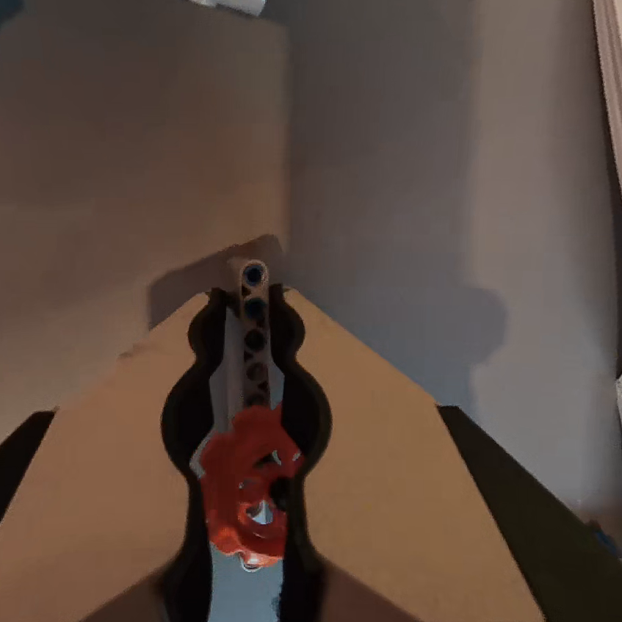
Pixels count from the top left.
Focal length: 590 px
[request] Camera-to-pixel x=593, y=3 range in m?
[reply] 0.162 m
[request] Camera-to-orange-red gear located at x=248, y=496 range in m?
[reply] 0.134 m
[request] Camera-to-thin grey holed beam located at x=250, y=330 range in m?
[reply] 0.144 m
[request] Camera-to-pixel x=380, y=364 range in m?
[reply] 0.108 m
[request] Camera-to-pixel x=479, y=606 range in m?
[reply] 0.066 m
